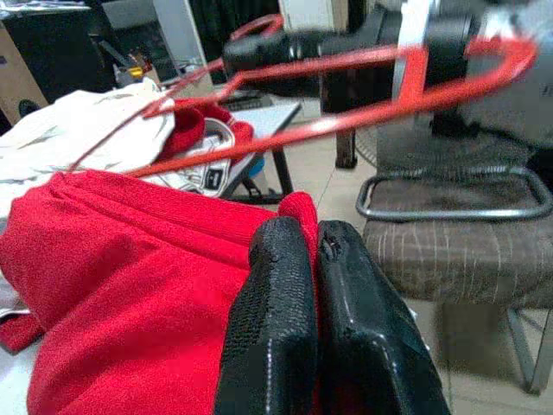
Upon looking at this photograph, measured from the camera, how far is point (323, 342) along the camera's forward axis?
0.062 metres

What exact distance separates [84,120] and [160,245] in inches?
15.96

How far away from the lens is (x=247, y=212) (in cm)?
12.7

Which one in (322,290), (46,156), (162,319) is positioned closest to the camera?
(322,290)

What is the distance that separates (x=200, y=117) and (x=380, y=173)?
0.620 meters

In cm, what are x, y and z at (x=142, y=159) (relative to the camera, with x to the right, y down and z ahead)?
(-16.6, -6.2, 42.5)

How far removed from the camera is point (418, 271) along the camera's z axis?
2.381 feet

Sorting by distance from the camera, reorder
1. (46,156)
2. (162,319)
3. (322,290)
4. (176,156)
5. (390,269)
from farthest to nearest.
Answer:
1. (390,269)
2. (176,156)
3. (46,156)
4. (162,319)
5. (322,290)

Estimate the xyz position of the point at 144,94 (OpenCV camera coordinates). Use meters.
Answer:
(-0.192, -0.167, 0.502)

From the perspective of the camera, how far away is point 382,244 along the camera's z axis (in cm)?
76.3

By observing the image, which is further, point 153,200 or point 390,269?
point 390,269

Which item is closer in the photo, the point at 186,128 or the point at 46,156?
the point at 46,156

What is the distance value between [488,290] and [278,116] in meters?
0.565

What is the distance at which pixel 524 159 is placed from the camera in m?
0.905

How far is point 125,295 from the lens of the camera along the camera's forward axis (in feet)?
0.429

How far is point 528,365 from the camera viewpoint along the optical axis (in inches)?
32.92

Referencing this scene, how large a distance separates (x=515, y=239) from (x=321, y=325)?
0.774 metres

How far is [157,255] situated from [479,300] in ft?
2.501

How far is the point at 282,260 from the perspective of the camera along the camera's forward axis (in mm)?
69

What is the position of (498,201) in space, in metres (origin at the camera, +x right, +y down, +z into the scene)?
(0.505, -0.020, 0.797)

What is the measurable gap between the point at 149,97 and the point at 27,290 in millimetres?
395

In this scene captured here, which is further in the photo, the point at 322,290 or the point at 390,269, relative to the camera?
the point at 390,269

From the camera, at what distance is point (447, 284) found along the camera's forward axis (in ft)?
2.356
